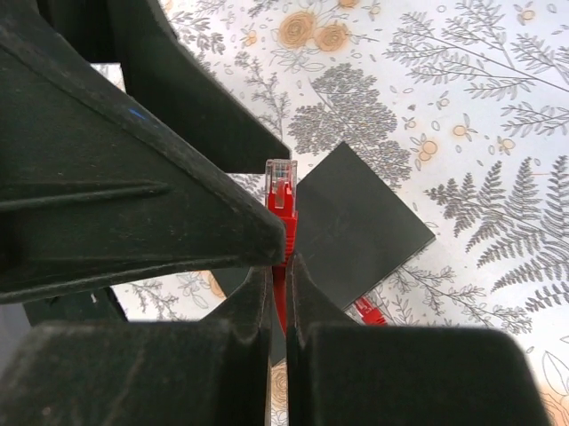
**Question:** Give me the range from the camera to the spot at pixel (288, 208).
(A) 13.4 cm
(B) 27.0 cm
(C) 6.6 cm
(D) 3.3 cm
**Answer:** (A) 13.4 cm

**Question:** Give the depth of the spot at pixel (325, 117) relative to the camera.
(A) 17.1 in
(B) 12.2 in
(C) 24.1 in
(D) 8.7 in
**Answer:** (B) 12.2 in

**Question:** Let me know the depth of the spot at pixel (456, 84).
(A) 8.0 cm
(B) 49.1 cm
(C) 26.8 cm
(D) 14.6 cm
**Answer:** (C) 26.8 cm

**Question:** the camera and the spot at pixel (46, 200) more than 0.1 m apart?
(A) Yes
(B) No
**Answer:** (B) No

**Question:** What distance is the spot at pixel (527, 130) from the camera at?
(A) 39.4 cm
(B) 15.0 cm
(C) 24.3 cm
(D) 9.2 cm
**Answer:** (C) 24.3 cm

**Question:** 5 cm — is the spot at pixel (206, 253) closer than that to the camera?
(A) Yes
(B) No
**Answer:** (B) No

